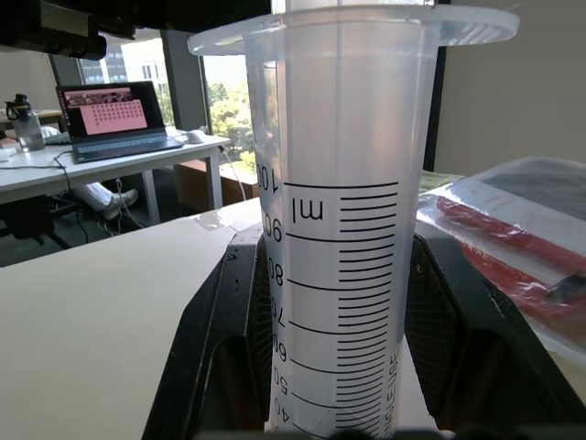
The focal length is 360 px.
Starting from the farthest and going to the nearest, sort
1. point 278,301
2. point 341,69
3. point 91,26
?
point 91,26
point 278,301
point 341,69

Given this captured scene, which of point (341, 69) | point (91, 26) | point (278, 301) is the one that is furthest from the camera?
point (91, 26)

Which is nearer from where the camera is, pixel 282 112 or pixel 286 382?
pixel 282 112

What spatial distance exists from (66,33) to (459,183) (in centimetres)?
39.0

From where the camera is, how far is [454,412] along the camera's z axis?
6.5 cm

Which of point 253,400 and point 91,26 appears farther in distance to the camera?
point 91,26

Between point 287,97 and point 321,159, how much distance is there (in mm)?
13

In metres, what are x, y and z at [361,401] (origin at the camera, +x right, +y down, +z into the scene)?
(0.017, 0.042, 0.083)

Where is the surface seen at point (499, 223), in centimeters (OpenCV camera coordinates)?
(18.9, 0.2, 32.1)

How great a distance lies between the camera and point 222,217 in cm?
55.8

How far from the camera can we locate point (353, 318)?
2.95 inches

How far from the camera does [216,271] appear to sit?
0.08 meters

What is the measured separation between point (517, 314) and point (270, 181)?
50mm

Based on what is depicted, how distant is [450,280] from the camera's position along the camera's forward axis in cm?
6.7

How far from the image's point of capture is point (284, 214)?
7.3 cm

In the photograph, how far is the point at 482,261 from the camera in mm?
315

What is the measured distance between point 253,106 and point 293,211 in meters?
0.02

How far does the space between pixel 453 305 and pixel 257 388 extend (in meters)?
0.04

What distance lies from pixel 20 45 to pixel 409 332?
0.14 m

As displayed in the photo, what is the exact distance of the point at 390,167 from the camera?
0.07 meters

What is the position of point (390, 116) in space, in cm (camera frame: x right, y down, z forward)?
(1.8, -1.9, 6.4)

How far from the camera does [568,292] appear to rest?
28.4 centimetres

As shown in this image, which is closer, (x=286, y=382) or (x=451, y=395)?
(x=451, y=395)
